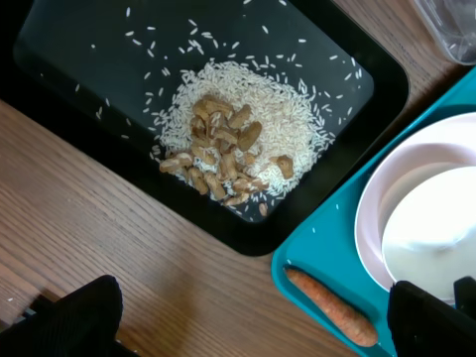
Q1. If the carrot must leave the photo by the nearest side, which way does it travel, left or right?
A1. Right

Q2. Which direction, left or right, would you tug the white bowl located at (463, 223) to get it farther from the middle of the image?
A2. Right

